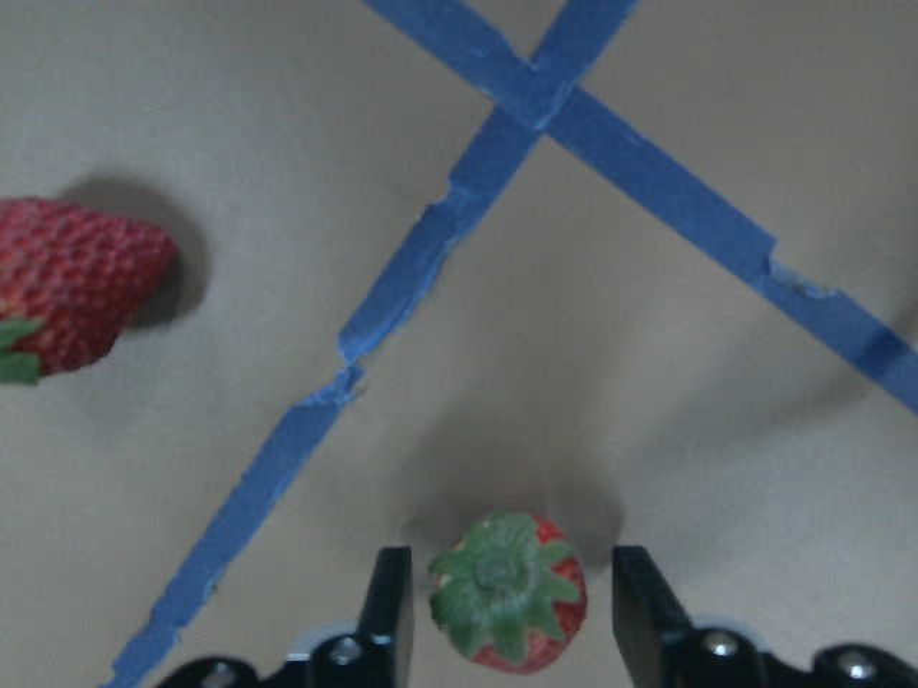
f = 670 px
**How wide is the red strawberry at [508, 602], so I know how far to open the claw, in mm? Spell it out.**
Thirty millimetres.

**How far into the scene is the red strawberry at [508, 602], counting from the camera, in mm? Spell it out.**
One hundred twenty-seven millimetres.

